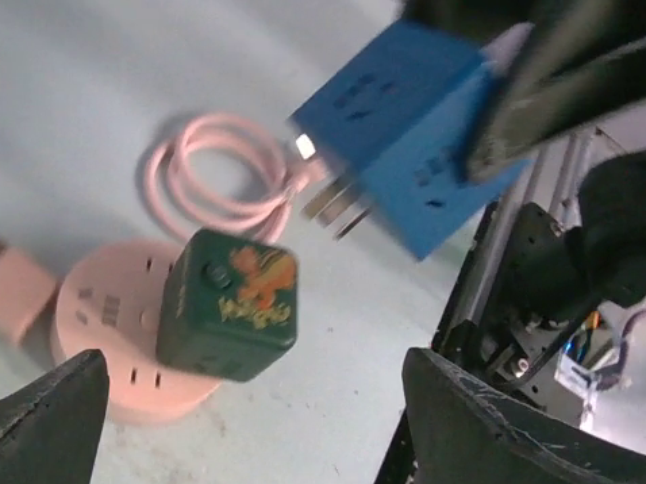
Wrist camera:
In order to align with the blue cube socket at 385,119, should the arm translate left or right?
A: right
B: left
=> A
